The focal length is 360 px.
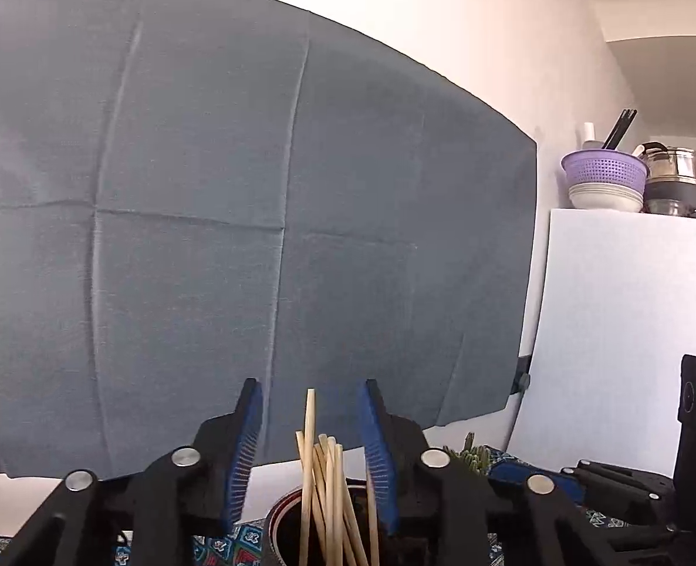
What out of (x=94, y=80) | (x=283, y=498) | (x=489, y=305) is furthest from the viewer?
(x=489, y=305)

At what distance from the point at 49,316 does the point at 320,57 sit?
436mm

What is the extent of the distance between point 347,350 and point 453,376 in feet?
0.85

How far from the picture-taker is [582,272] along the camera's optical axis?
2.298 ft

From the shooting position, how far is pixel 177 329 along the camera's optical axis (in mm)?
345

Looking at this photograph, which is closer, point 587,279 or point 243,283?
point 243,283

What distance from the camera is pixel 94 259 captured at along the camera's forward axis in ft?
0.94

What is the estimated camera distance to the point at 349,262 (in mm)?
458

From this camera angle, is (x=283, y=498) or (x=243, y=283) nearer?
(x=283, y=498)

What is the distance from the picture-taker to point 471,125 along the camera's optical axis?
577 millimetres

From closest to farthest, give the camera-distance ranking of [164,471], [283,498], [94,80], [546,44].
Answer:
[164,471] → [283,498] → [94,80] → [546,44]

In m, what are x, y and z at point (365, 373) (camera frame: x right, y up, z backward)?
(0.026, -0.125, -0.497)

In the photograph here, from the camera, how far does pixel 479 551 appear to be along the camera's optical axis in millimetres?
52

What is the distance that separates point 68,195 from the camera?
10.43 inches

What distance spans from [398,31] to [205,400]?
59.1cm

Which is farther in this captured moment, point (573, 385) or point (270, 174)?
point (573, 385)

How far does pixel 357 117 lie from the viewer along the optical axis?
0.44 metres

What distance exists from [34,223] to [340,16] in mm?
461

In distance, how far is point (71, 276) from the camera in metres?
0.28

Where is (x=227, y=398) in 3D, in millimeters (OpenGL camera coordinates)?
(-137, -134, -386)

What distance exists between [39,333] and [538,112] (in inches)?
40.30

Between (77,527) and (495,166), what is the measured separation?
724mm

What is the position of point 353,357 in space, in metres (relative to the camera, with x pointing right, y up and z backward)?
(0.008, -0.100, -0.481)
